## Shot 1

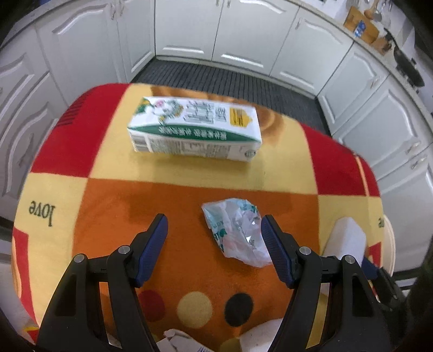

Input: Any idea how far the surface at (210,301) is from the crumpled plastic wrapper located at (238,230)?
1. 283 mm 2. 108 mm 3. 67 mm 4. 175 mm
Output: 3. 67 mm
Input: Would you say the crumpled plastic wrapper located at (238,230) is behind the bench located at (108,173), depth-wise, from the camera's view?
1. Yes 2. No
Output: 2. No
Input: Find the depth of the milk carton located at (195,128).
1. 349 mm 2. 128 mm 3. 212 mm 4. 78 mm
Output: 2. 128 mm
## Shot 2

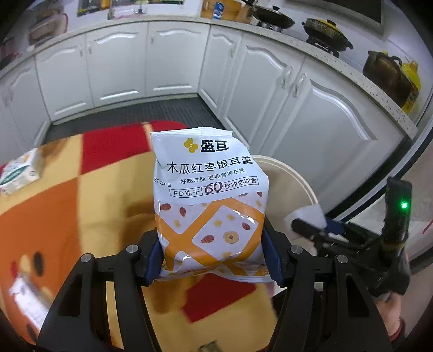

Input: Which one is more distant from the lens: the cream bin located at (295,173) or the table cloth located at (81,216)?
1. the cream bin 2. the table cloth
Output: 1. the cream bin
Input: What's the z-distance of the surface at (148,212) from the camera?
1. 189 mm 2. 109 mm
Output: 1. 189 mm
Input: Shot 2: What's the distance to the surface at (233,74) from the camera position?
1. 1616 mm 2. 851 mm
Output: 2. 851 mm
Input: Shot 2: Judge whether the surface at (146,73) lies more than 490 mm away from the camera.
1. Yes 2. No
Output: 1. Yes
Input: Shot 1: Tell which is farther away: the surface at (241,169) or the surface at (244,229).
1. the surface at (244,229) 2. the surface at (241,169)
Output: 2. the surface at (241,169)
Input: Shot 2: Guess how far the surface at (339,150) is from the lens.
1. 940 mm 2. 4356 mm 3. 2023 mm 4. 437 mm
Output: 4. 437 mm
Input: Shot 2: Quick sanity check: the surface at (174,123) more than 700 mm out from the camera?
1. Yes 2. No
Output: 2. No
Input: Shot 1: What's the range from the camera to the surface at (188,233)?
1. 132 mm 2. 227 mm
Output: 1. 132 mm
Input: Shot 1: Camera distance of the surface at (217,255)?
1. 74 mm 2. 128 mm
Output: 2. 128 mm
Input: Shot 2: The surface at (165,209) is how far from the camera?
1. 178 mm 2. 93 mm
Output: 2. 93 mm
